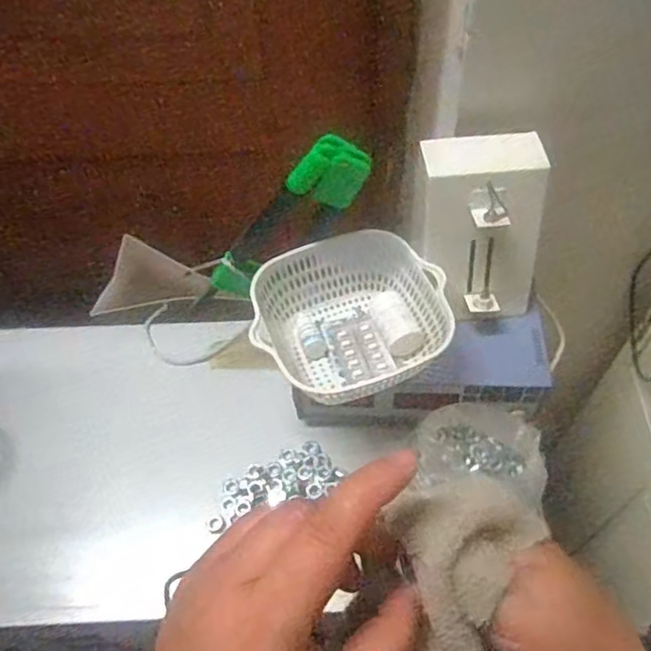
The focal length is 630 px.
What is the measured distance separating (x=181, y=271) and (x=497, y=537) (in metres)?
0.642

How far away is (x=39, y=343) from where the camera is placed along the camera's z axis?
2.381 ft

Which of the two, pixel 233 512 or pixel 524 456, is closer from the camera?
pixel 524 456

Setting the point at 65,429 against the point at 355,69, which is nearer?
the point at 65,429

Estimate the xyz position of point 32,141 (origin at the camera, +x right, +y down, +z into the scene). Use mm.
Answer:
(-371, -234, 837)

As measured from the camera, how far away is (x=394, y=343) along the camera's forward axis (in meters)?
0.609

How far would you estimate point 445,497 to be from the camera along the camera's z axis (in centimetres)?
25.6

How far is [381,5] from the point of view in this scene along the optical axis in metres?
0.747

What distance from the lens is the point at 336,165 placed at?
0.530 metres

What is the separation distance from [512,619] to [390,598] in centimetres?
4.9

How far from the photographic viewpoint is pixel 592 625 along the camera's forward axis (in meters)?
0.259

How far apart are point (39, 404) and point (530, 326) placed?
21.17 inches

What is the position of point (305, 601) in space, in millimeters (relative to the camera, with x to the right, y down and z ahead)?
(-6, 92, 208)

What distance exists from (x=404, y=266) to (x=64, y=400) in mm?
409

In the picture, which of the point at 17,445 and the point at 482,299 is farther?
the point at 17,445

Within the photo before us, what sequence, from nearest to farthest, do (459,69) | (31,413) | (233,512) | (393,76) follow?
(459,69), (233,512), (31,413), (393,76)

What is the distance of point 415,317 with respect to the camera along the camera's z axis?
2.037 ft

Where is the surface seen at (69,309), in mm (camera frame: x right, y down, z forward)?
(-364, -23, 929)

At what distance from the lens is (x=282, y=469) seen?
66.1 cm

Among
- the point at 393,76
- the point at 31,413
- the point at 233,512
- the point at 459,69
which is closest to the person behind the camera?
the point at 459,69

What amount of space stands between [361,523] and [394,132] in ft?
2.339

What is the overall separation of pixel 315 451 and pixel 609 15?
63.2 cm

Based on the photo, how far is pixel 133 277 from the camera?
798 millimetres
